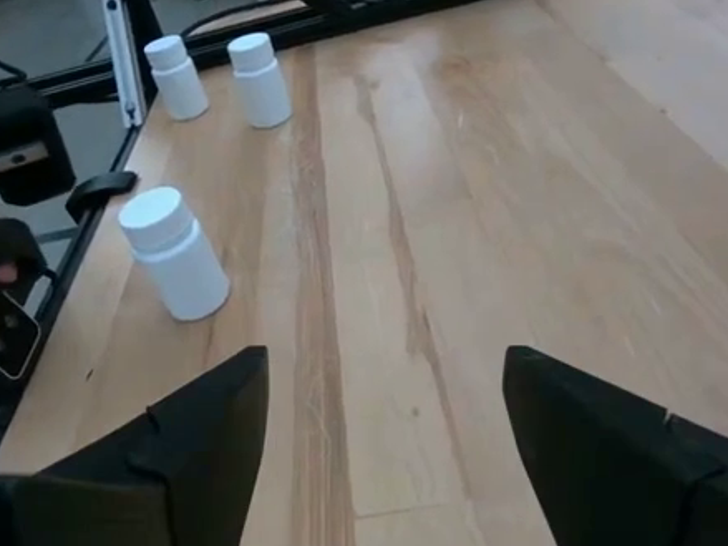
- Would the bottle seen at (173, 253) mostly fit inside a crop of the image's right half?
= no
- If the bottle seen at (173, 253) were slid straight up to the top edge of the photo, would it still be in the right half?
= no
